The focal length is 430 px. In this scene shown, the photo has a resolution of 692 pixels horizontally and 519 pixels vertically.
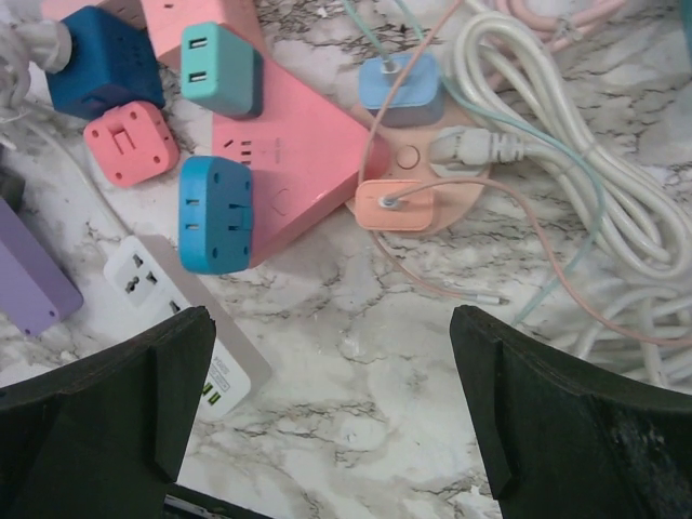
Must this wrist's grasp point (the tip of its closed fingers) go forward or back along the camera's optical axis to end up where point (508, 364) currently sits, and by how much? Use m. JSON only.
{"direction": "back", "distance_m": 0.048}

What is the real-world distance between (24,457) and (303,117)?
0.739 feet

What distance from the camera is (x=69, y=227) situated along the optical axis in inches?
15.56

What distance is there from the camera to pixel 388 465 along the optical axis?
313mm

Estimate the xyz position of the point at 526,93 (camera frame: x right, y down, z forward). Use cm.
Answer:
(10.1, -9.6, 24.0)

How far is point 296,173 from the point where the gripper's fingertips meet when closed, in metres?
0.133

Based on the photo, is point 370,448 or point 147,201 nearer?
point 370,448

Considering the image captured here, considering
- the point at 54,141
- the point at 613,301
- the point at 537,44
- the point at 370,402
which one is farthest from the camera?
the point at 54,141

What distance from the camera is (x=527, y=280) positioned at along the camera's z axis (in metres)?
0.276

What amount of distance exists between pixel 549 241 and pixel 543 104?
0.086 m

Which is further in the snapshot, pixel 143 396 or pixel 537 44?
pixel 537 44

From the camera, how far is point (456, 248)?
0.948 ft

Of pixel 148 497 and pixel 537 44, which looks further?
pixel 537 44

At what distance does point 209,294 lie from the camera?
1.145 feet

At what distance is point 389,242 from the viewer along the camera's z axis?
0.994 feet

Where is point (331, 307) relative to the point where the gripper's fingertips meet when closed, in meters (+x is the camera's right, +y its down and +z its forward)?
(-0.007, 0.015, 0.171)

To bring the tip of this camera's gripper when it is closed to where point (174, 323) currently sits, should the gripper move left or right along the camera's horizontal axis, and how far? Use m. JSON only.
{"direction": "left", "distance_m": 0.045}

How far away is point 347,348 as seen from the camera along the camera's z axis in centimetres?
31.8

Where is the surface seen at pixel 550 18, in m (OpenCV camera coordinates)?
(0.117, -0.141, 0.243)

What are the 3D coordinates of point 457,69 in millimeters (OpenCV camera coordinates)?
(60, -106, 233)

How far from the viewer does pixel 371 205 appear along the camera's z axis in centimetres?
23.2

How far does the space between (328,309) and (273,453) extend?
5.12 inches

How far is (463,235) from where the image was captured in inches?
11.30

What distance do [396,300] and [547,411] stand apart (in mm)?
223

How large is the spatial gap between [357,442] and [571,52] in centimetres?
30.3

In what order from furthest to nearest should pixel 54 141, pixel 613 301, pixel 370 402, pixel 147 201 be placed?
pixel 54 141 > pixel 147 201 > pixel 370 402 > pixel 613 301

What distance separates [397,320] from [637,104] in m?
0.201
